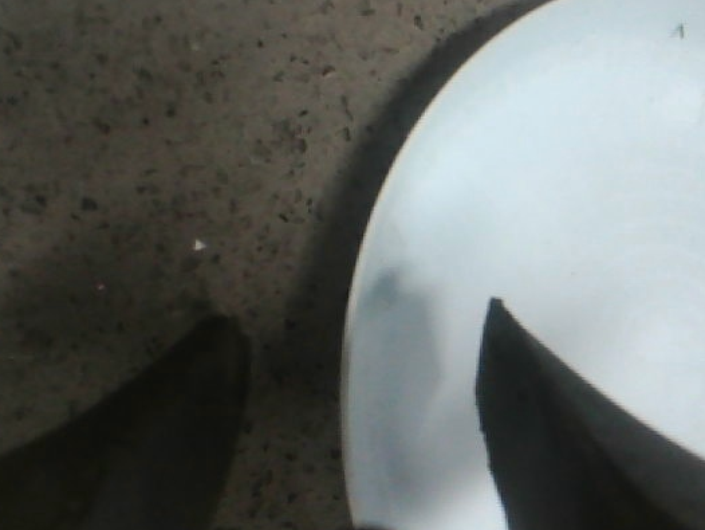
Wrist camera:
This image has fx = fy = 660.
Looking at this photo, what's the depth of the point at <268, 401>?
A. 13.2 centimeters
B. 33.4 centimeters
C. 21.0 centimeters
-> A. 13.2 centimeters
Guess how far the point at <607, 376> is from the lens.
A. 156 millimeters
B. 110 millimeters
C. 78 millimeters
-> A. 156 millimeters
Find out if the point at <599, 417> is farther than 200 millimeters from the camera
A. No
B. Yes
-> A. No
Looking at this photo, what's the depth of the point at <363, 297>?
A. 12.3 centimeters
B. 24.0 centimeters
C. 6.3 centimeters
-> A. 12.3 centimeters
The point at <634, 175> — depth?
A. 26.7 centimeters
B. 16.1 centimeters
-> B. 16.1 centimeters
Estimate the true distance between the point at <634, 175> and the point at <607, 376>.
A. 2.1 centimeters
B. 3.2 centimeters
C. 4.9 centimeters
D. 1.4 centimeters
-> C. 4.9 centimeters
